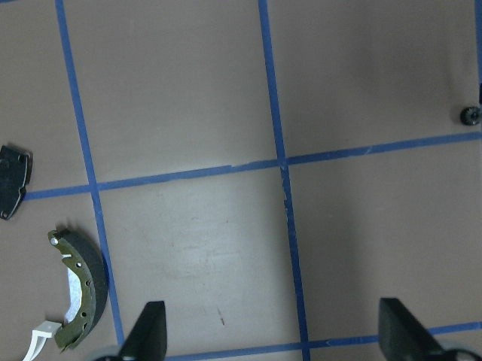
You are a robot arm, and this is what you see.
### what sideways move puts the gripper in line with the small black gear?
0.250 m right

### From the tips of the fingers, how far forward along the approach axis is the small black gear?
About 0.262 m

